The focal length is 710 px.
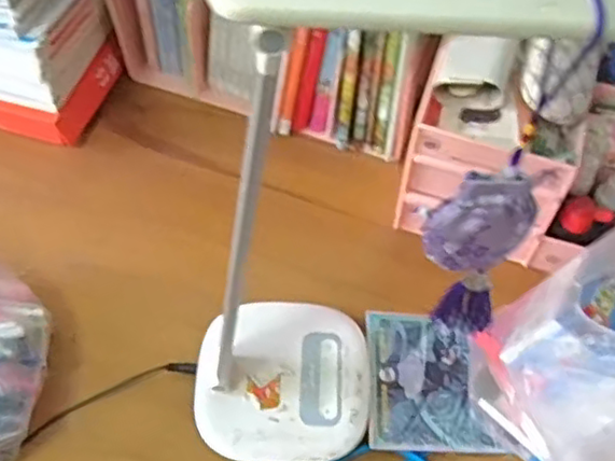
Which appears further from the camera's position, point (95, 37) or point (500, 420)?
point (95, 37)

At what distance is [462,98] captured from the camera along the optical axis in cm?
62.2

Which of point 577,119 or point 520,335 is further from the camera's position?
point 577,119

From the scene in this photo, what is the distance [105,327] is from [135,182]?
0.167 metres

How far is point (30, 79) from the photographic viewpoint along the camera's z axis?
2.333ft

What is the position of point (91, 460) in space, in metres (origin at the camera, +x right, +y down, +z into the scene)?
(-0.182, 0.196, 0.607)

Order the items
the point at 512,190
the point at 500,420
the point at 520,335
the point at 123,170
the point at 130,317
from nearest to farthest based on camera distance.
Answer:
the point at 512,190, the point at 520,335, the point at 500,420, the point at 130,317, the point at 123,170

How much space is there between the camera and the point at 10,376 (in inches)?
22.70

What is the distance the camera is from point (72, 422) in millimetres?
621

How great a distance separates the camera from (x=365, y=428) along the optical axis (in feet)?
1.962

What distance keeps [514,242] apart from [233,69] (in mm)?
465

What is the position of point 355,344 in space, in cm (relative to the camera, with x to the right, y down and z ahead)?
(4.5, 10.3, 63.4)

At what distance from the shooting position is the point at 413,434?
603 mm

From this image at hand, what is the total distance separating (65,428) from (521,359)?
391 mm

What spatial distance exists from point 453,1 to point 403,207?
16.66 inches

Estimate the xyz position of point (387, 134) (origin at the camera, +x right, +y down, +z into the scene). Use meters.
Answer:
(0.086, -0.101, 0.747)

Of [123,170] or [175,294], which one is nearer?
[175,294]

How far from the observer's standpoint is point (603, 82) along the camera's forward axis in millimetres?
682

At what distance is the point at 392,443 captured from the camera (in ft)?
1.965

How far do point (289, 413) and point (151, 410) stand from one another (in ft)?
0.406

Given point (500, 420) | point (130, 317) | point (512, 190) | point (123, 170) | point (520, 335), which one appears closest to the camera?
point (512, 190)

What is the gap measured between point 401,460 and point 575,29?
1.416 ft

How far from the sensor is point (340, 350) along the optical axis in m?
0.630
